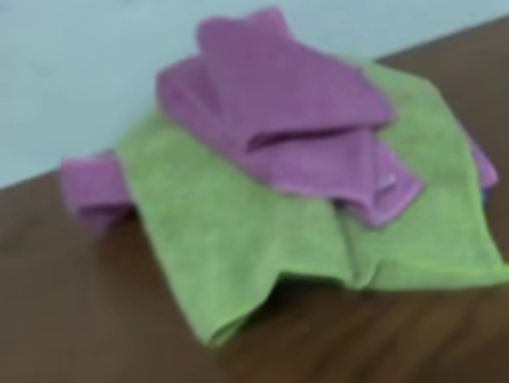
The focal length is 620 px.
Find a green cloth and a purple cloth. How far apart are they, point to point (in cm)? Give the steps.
Green cloth: pixel (240, 236), depth ≈ 36.1 cm
Purple cloth: pixel (278, 106), depth ≈ 36.9 cm
Offset in the image plane ≈ 8.0 cm
Depth offset = 36.9 - 36.1 = 0.8 cm
Total distance = √(offset in the image plane² + depth offset²) = √(8.0² + 0.8²) = 8.0 cm
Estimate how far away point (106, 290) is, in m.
0.407
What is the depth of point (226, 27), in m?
0.388
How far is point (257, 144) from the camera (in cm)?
37.5
